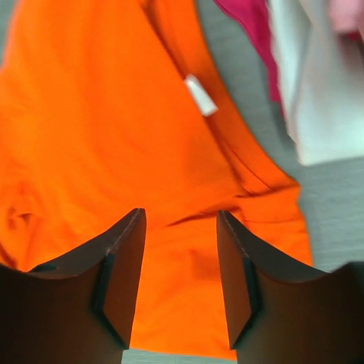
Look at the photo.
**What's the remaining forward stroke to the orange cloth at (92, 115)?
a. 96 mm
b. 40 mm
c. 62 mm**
a.

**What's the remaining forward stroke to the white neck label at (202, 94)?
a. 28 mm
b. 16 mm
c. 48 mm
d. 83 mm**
d.

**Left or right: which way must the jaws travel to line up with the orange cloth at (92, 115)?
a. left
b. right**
a.

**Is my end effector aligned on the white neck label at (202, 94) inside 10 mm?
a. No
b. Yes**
a.

